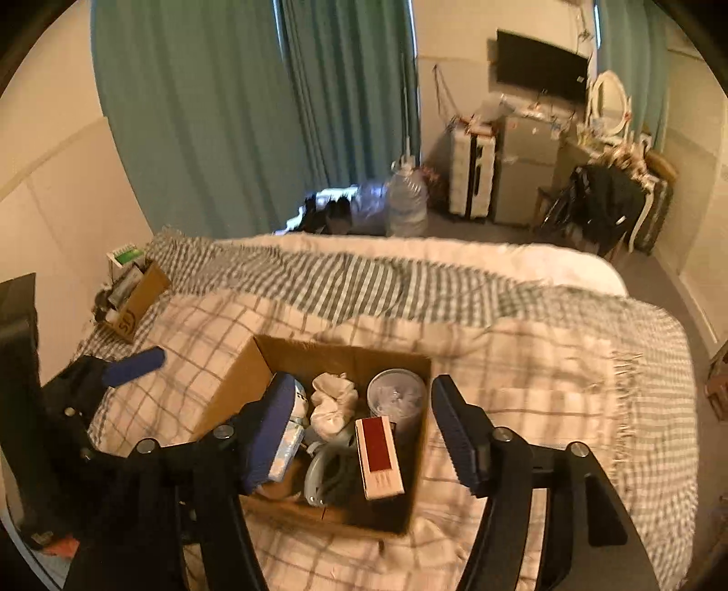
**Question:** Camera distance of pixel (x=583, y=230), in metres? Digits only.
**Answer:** 0.963

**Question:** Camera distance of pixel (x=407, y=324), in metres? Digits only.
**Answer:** 0.413

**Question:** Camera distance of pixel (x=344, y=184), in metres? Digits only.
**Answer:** 2.285

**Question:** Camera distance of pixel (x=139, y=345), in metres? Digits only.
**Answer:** 0.468

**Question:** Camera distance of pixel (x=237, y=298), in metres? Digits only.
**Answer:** 0.453

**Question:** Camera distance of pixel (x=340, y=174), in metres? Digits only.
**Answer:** 2.221

